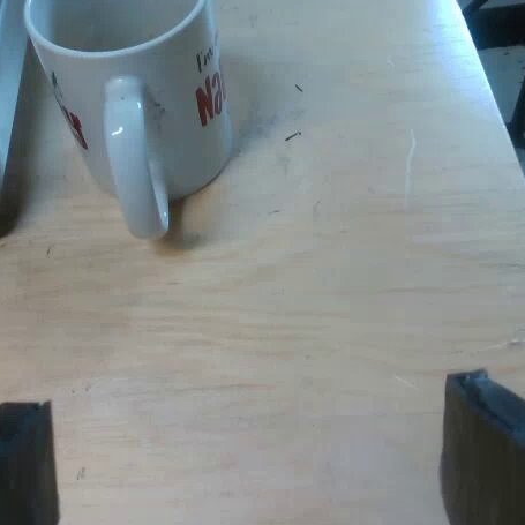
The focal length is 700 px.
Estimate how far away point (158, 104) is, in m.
0.31
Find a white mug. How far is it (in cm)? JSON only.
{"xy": [129, 59], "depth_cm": 28.8}
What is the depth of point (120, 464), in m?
0.29
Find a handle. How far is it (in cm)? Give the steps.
Location: (136, 175)
Endpoints: (114, 79), (153, 238)
Size in the image = sqrt((153 - 114)^2 + (238 - 79)^2) = 164 px
Actual size ≈ 7.0 cm
Depth = focal length * actual size / size in the image = 700 * 7.0 / 164 = 29.9 cm
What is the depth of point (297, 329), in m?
0.32
